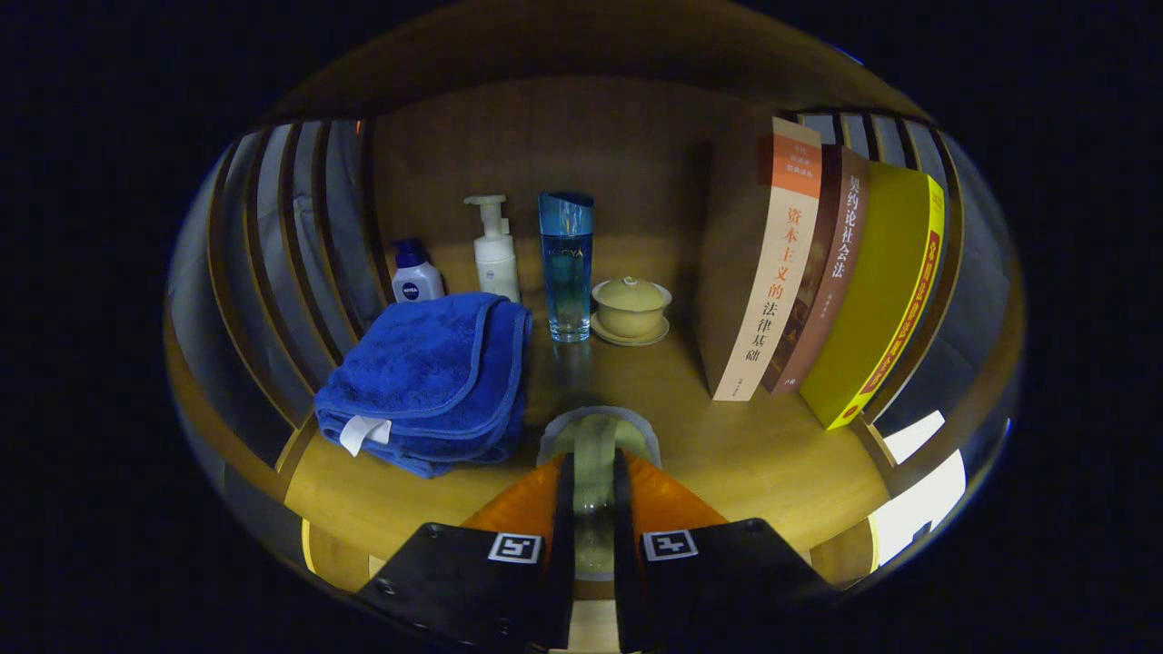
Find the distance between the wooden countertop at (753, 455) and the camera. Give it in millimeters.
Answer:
Depth: 205 mm.
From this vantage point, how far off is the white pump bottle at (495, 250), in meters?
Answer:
It's about 0.311 m away.
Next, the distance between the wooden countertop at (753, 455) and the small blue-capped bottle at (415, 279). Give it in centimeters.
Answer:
That's roughly 41.8 cm.
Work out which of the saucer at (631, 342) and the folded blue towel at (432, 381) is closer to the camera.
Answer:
Closer: the folded blue towel
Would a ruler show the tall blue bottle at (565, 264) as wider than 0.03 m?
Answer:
Yes.
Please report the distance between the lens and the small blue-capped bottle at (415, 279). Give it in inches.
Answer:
Estimated at 12.4 in.
